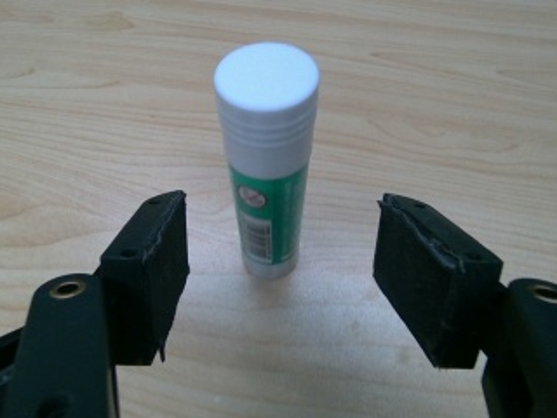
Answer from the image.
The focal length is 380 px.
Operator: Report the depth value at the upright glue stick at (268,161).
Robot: roughly 9.9 cm
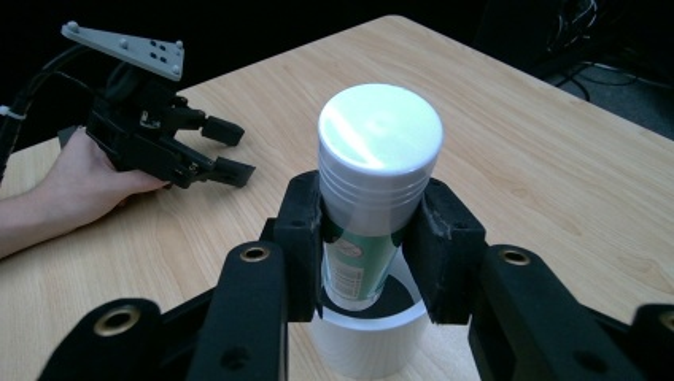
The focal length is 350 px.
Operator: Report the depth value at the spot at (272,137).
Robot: roughly 39.1 cm
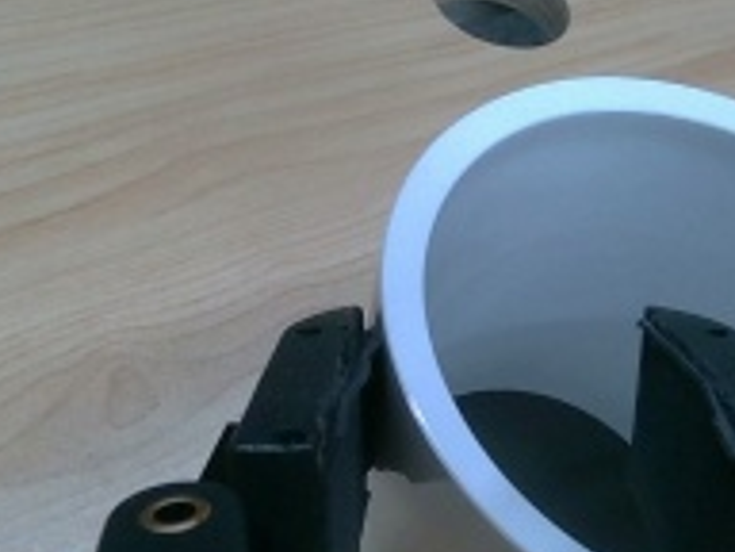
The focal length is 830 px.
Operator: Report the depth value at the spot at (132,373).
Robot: roughly 19.2 cm
